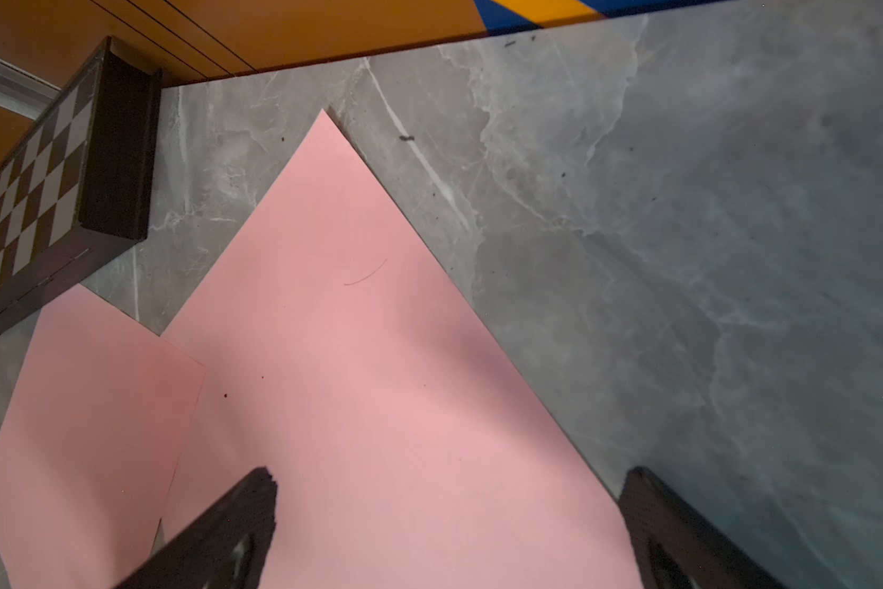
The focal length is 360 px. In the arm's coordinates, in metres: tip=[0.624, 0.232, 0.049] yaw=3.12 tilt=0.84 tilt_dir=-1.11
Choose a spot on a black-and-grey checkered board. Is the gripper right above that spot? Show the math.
Black-and-grey checkered board: pixel (52, 164)
Spot straight below the gripper: (494, 464)
Offset right in the image ≈ -0.367 m
Offset up in the image ≈ 0.185 m
Image right, in the arm's axes = (cos(yaw), sin(yaw)) = (cos(3.12), sin(3.12)) = (-1.000, 0.022)
Image up, in the arm's axes = (-sin(yaw), cos(yaw)) = (-0.022, -1.000)
Move = offset right × image right + offset up × image up = -0.367 × (-1.000, 0.022) + 0.185 × (-0.022, -1.000) = (0.363, -0.193) m
New position = tip + move = (0.624, 0.232) + (0.363, -0.193) = (0.987, 0.039) m
Length of the move = √(0.363² + (-0.193)²) = 0.411 m
Lined up (within 0.02 m)? 0.411 ≥ 0.02, so no
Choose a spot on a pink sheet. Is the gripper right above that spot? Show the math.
Pink sheet: pixel (444, 501)
Spot straight below the gripper: (494, 464)
Offset right in the image ≈ -0.019 m
Offset up in the image ≈ -0.013 m
Image right, in the arm's axes = (cos(yaw), sin(yaw)) = (cos(3.12), sin(3.12)) = (-1.000, 0.022)
Image up, in the arm's axes = (-sin(yaw), cos(yaw)) = (-0.022, -1.000)
Move = offset right × image right + offset up × image up = -0.019 × (-1.000, 0.022) + (-0.013) × (-0.022, -1.000) = (0.019, 0.013) m
New position = tip + move = (0.624, 0.232) + (0.019, 0.013) = (0.643, 0.245) m
Length of the move = √(0.019² + 0.013²) = 0.023 m
Lined up (within 0.02 m)? 0.023 ≥ 0.02, so no
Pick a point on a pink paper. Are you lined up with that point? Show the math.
Pink paper: pixel (95, 429)
Spot straight below the gripper: (494, 464)
Offset right in the image ≈ -0.305 m
Offset up in the image ≈ -0.008 m (as if seen from straight overhead; perspective puts the point's pixel above the landing spot)
Image right, in the arm's axes = (cos(yaw), sin(yaw)) = (cos(3.12), sin(3.12)) = (-1.000, 0.022)
Image up, in the arm's axes = (-sin(yaw), cos(yaw)) = (-0.022, -1.000)
Move = offset right × image right + offset up × image up = -0.305 × (-1.000, 0.022) + (-0.008) × (-0.022, -1.000) = (0.305, 0.001) m
New position = tip + move = (0.624, 0.232) + (0.305, 0.001) = (0.929, 0.233) m
Length of the move = √(0.305² + 0.001²) = 0.305 m
Lined up (within 0.02 m)? 0.305 ≥ 0.02, so no
